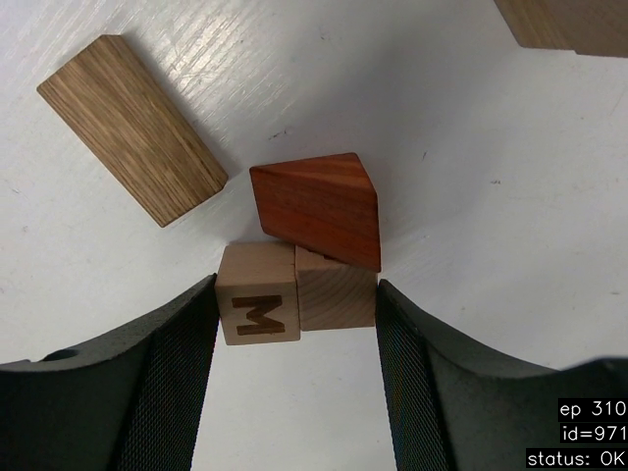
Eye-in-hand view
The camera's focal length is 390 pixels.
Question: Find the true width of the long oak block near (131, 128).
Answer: 1.2 inches

